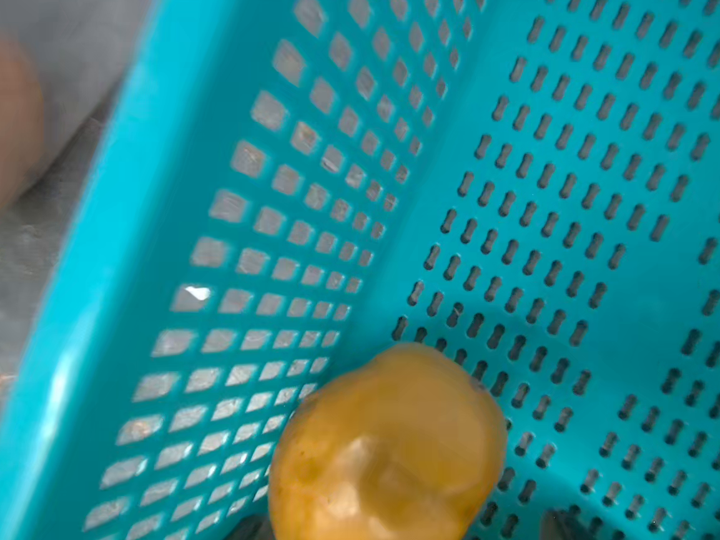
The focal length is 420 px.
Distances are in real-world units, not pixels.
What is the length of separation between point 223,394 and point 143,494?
30 mm

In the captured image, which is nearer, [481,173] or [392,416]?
[392,416]

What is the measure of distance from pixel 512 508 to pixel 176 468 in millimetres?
121

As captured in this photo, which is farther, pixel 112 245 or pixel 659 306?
pixel 659 306

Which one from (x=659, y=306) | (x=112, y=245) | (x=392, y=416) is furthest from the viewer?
(x=659, y=306)

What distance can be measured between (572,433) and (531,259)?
0.07 metres

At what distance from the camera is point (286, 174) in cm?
11.0

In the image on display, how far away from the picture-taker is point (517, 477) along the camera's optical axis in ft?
0.51

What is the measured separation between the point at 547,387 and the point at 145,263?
13.8 centimetres

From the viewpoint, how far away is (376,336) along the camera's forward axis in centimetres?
17.2

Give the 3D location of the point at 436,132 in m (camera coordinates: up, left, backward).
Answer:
(0.049, -0.030, -0.163)

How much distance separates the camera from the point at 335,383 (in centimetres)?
13.9

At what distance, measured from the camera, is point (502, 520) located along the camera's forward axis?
0.15m

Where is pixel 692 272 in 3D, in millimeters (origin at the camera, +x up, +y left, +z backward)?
(-1, -122, -140)

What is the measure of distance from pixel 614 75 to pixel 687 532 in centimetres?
16.1

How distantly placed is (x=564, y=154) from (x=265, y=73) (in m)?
0.12

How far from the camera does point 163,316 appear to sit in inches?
3.80

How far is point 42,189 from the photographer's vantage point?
0.740ft

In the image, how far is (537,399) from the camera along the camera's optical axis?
0.15m

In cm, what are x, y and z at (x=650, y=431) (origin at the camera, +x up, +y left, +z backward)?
(-5.6, -10.9, -14.2)

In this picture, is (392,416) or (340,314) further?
(340,314)

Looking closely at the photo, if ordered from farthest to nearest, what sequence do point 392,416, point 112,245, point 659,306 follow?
point 659,306
point 392,416
point 112,245

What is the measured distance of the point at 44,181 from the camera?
0.23 metres
